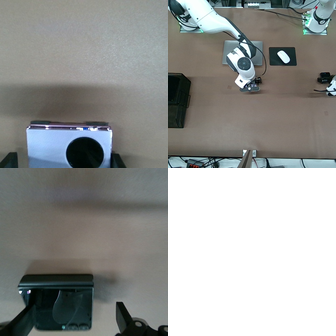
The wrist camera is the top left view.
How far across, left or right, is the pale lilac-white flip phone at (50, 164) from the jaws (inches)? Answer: 0.5 inches to the left
